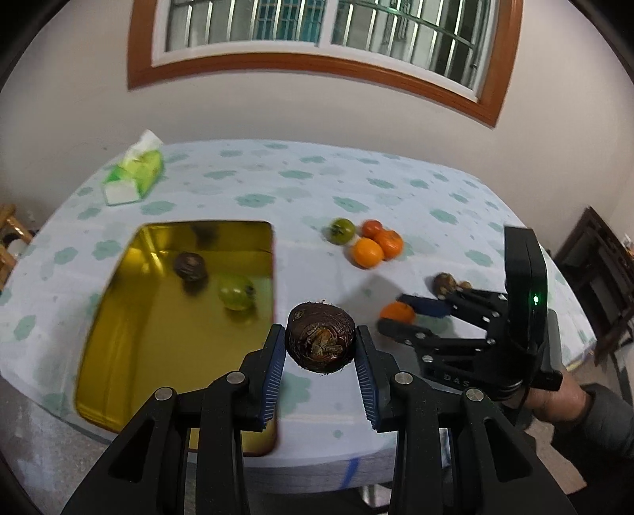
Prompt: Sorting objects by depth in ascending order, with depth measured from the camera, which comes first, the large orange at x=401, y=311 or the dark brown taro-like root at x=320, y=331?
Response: The dark brown taro-like root

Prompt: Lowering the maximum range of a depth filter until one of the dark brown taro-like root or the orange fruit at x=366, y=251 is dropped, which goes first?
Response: The orange fruit

